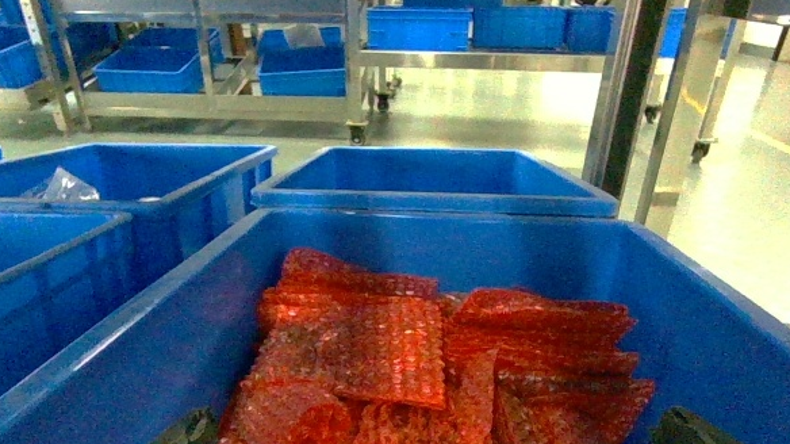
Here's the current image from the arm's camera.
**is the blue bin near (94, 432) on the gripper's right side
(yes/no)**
no

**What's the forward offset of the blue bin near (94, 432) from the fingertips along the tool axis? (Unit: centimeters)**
10.1

